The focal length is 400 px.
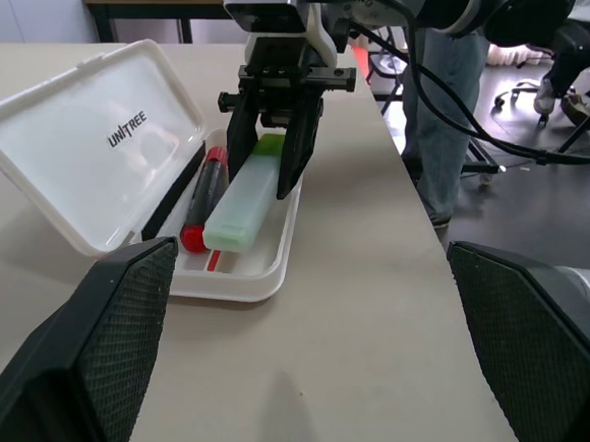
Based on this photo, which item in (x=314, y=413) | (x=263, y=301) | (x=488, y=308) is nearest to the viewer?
(x=488, y=308)

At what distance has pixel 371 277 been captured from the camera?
0.227 metres

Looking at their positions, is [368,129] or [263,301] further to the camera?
[368,129]

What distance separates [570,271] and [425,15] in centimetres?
26.5

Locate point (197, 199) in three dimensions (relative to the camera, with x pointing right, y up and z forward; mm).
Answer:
(-61, 13, 249)

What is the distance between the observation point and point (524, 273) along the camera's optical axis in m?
0.075

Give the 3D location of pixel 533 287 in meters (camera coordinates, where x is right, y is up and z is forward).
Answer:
(0.043, -0.012, 0.072)

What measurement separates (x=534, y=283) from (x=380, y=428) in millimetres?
110

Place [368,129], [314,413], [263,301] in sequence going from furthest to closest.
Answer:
[368,129] → [263,301] → [314,413]

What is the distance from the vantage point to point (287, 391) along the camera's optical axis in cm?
16.8

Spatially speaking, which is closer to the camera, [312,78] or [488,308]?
[488,308]

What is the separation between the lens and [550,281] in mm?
73

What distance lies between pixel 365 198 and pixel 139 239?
0.531ft

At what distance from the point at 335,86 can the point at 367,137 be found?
0.137m

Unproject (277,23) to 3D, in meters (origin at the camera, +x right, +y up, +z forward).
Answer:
(-0.011, 0.116, 0.235)

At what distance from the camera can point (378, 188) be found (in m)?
0.311

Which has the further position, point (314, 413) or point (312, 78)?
point (312, 78)

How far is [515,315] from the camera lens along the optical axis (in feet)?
0.248

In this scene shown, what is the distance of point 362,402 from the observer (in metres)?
0.164

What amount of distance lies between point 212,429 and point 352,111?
0.368 metres

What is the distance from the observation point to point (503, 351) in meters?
0.080

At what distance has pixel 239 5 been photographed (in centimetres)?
21.3

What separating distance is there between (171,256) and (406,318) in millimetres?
141
